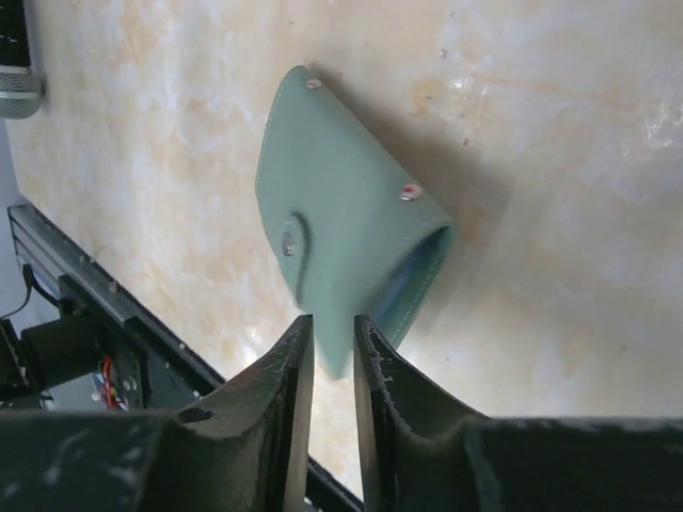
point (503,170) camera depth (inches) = 5.9
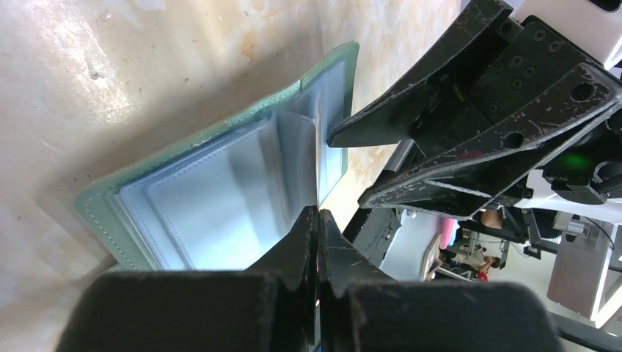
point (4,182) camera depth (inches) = 3.7
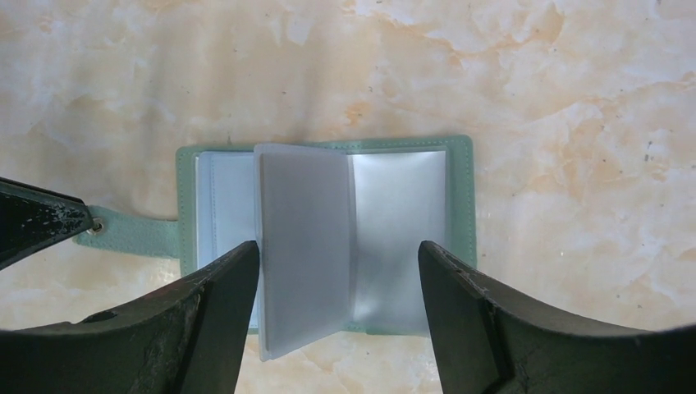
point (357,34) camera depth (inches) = 7.6
